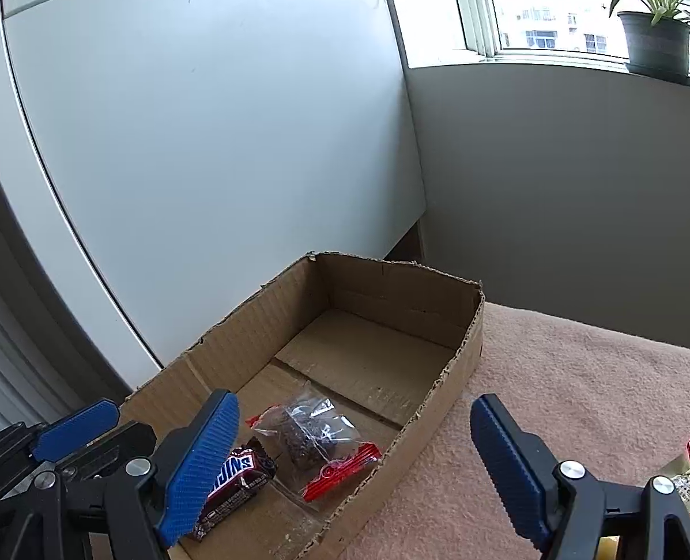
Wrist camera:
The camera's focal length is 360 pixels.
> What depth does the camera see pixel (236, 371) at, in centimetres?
It's roughly 27.2 centimetres from the lens.
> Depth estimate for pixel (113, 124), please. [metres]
0.233 metres.
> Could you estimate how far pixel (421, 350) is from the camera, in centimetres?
Pixel (421, 350) sits about 26.4 centimetres away.
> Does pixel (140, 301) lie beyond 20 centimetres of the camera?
yes
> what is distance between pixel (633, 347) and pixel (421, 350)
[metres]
Just about 0.178 metres.
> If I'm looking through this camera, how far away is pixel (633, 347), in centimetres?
I'd say 20.8 centimetres.
